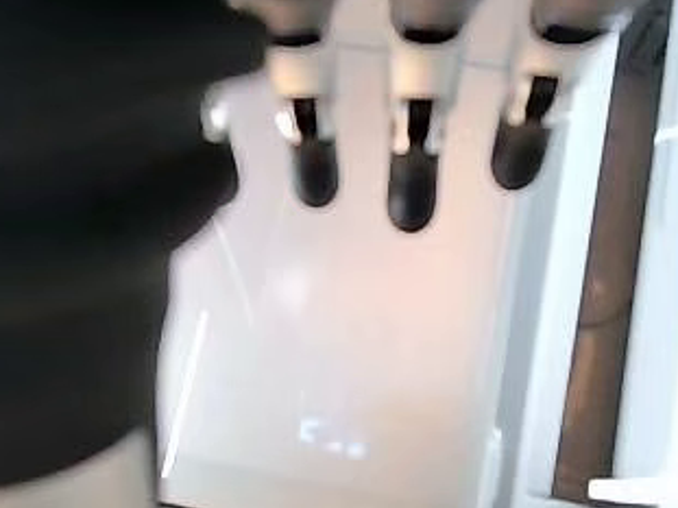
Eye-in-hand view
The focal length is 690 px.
The depth at the spot at column 511, row 299 is 565 mm.
The distance from the camera to the spot at column 240, row 46 is 64 mm.
Comparing how far the spot at column 293, row 134 and the spot at column 105, row 415 are from the camera, the nearer is the spot at column 105, row 415.
Out of the spot at column 188, row 325 and the spot at column 208, row 182, the one further from the camera is the spot at column 188, row 325.
The range from the camera to the spot at column 240, row 347 is 547 mm.
